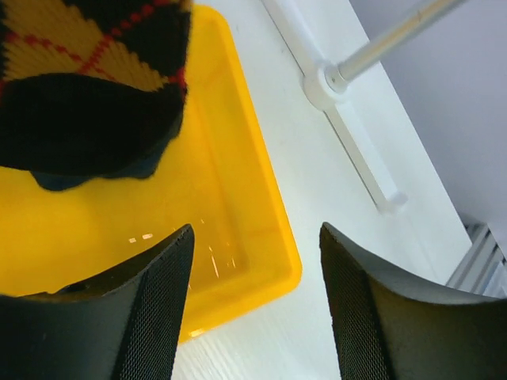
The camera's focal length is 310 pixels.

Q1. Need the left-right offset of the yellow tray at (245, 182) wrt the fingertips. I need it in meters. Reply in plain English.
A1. Looks like 0.009 metres left.

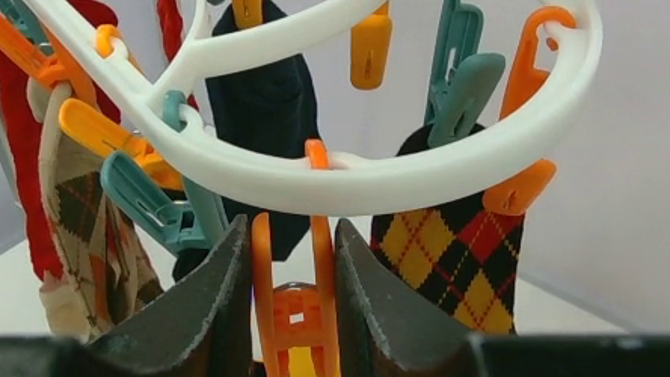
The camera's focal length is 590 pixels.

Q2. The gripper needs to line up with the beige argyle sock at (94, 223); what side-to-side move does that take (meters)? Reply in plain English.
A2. Just about 0.087 metres left.

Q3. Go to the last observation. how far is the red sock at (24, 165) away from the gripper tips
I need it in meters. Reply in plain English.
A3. It measures 0.188 metres.

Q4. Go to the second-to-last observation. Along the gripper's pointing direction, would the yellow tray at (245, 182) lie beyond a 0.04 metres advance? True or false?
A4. true

